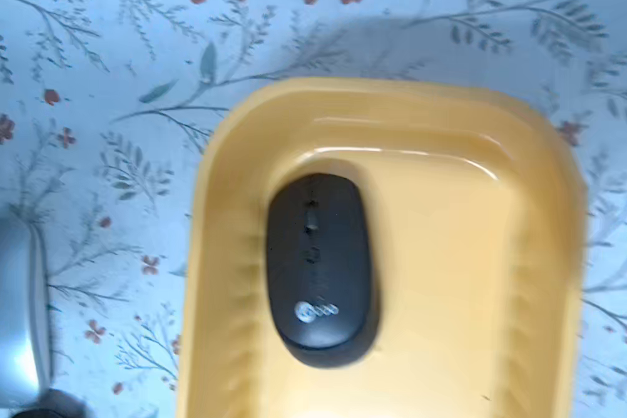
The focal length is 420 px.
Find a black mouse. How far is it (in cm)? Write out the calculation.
Location: (316, 251)
Edge pixels: (267, 279), (372, 263)
Span in pixels = sqrt((372 - 267)**2 + (279 - 263)**2) = 106 px
Actual span ~ 5.6 cm
Depth = focal length * actual span / span in pixels = 420 * 5.6 / 106 = 22.2 cm
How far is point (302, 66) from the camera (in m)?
0.251
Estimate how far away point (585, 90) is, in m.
0.233
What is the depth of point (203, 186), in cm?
18.6
